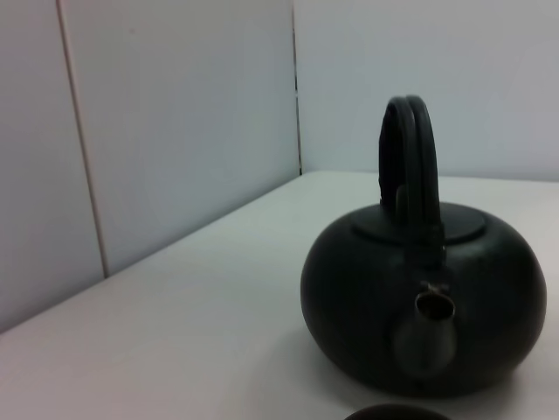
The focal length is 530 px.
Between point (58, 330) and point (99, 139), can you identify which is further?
point (99, 139)

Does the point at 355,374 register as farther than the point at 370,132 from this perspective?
No

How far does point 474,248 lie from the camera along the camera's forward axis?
0.874 feet

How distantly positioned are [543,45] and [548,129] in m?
0.099

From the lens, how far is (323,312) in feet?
0.941

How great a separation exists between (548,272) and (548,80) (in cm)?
31.2

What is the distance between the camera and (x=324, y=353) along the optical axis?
30.6 centimetres

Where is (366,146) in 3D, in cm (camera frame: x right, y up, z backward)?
(13.2, 9.3, -75.4)

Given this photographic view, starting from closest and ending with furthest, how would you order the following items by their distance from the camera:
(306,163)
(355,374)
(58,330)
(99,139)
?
(355,374) → (58,330) → (99,139) → (306,163)

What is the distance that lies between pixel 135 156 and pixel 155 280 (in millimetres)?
119

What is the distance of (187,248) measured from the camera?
0.534 meters

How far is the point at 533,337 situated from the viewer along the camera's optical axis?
0.903ft

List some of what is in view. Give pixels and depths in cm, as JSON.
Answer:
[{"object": "teapot", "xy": [424, 318], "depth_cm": 20.7}]

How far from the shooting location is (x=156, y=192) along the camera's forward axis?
0.527 m

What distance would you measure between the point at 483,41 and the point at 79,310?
0.544 meters

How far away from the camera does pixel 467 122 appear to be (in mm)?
687

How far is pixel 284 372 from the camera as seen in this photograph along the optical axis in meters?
0.319

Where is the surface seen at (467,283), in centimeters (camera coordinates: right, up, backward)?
(9.2, -3.4, -25.5)
